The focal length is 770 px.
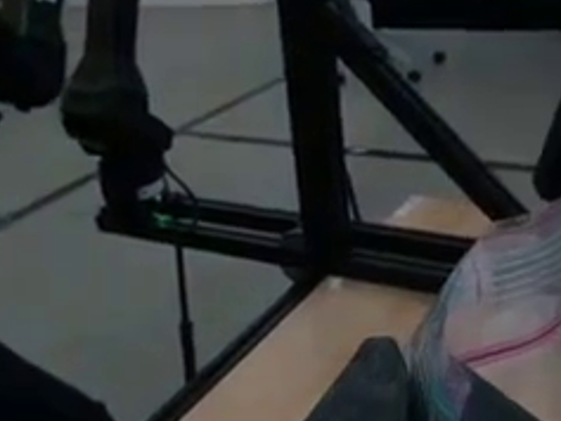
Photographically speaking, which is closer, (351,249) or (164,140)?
(351,249)

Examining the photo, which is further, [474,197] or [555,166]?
[474,197]

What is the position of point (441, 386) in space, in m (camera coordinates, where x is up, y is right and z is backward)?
(-0.020, 0.018, -0.084)

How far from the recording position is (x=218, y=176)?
2942mm

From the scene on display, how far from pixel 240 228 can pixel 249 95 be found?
3150 mm

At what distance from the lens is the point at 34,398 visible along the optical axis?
2.716 ft

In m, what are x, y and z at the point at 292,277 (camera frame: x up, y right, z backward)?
(-0.063, 0.012, -0.710)

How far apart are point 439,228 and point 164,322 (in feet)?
4.87

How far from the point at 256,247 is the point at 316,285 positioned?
0.08 meters

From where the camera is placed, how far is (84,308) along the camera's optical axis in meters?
2.24

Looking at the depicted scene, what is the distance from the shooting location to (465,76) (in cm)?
385.4

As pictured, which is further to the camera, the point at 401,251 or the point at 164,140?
the point at 164,140

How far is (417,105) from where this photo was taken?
1.948ft

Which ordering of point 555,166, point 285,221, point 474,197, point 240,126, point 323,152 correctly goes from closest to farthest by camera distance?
point 555,166 < point 474,197 < point 323,152 < point 285,221 < point 240,126

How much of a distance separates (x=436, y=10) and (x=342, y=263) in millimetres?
413

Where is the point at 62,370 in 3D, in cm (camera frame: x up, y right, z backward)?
(-40.4, -54.6, -195.3)

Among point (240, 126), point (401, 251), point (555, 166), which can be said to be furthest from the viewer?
point (240, 126)

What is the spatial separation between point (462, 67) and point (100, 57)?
3482 millimetres

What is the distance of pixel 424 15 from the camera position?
960mm

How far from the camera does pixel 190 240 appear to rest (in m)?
0.79

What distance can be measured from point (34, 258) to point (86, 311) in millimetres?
465

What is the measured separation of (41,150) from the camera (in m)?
3.65

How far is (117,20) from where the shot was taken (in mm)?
749
